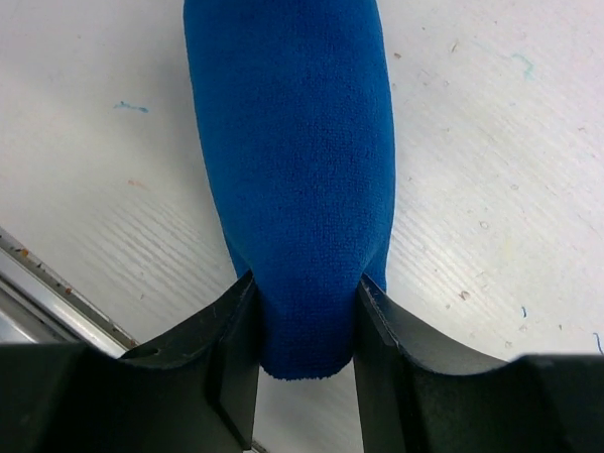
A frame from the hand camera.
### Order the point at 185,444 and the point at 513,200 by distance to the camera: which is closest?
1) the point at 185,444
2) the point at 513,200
1

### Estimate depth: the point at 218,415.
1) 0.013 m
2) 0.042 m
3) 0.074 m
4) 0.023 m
3

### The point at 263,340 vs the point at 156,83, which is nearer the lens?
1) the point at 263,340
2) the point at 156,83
1

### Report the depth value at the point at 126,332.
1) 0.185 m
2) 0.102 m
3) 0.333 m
1

